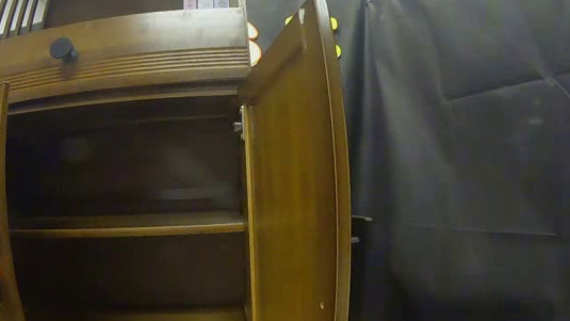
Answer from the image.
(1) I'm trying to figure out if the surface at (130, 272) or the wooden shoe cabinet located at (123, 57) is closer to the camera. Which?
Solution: wooden shoe cabinet located at (123, 57)
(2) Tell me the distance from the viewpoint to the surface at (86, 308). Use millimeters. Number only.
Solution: 675
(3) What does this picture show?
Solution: It shows a brown wooden cabinet with its door open, a drawer with a dark round knob above, and a wrinkled black covering to the right.
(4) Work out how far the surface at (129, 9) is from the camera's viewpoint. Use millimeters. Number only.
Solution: 790
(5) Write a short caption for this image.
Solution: A brown wooden cabinet stands open beside a dark, wrinkled sheet.
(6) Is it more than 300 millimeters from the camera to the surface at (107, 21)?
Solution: Yep.
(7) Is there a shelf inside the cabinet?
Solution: Yes, there is a shelf inside it.
